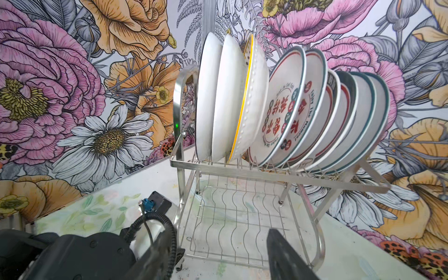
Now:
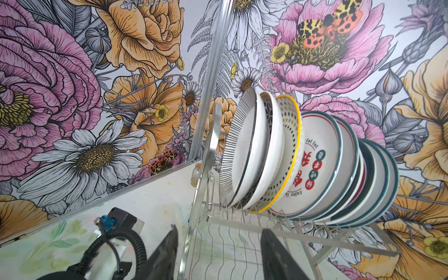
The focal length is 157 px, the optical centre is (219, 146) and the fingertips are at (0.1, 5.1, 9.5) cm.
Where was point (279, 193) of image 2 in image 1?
[235, 140]
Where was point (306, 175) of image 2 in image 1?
[283, 120]
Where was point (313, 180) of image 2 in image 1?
[287, 122]
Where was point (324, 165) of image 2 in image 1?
[296, 103]
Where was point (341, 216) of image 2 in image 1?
[321, 156]
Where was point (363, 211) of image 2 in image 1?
[345, 148]
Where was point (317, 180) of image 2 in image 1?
[289, 120]
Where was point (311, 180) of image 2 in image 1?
[286, 123]
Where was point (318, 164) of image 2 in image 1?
[292, 104]
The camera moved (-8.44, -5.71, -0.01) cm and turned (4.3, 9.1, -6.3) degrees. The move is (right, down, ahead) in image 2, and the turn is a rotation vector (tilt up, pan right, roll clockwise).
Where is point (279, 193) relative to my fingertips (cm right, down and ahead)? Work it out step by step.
Same point in image 1: (235, 140)
Lens distortion: small
Corrected for the turn = (235, 140) rotated by (-4.3, -9.1, 6.3) degrees = (210, 152)
Shift in x = 210 - 279 = -69 px
Pixels from centre = 210 - 219 = -9 px
Depth = (focal length * move right - pixels from centre * move ahead) / shift = (157 * (-8.44) - (-9) * (-0.01)) / (-69) = (-1325.08 - 0.09) / (-69) = -1325.17 / (-69) = 19.2 cm
Right of the camera ≈ 7.3 cm
Down from the camera ≈ 5.4 cm
Offset = (right, down, depth) - fingertips = (7.3, 5.4, 19.2) - (0.1, 5.1, 9.5) = (7.2, 0.3, 9.7) cm
Is that point where the fingertips would close? no
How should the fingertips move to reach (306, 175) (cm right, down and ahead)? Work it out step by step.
Same point in image 1: (283, 120)
Lens distortion: small
Corrected for the turn = (283, 120) rotated by (-4.3, -9.1, 6.3) degrees = (257, 138)
Shift in x = 257 - 306 = -49 px
Pixels from centre = 257 - 219 = 38 px
Depth = (focal length * move right - pixels from centre * move ahead) / shift = (157 * (-8.44) - 38 * (-0.01)) / (-49) = (-1325.08 - (-0.38)) / (-49) = -1324.7 / (-49) = 27.0 cm
Right of the camera ≈ 14.8 cm
Down from the camera ≈ 4.7 cm
Offset = (right, down, depth) - fingertips = (14.8, 4.7, 27.0) - (0.1, 5.1, 9.5) = (14.7, -0.4, 17.5) cm
Is that point where the fingertips would close? no
